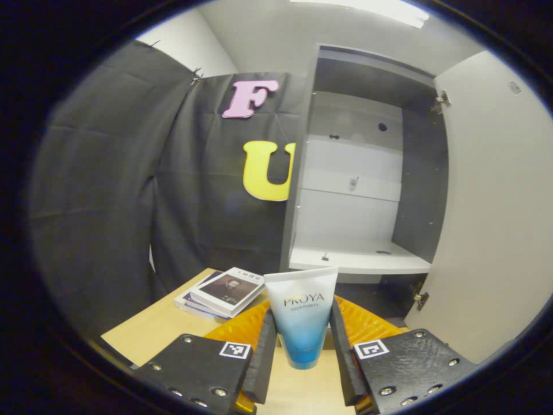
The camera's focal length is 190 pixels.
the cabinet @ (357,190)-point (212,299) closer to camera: Point (212,299)
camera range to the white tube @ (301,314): 11 centimeters
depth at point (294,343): 10 centimeters
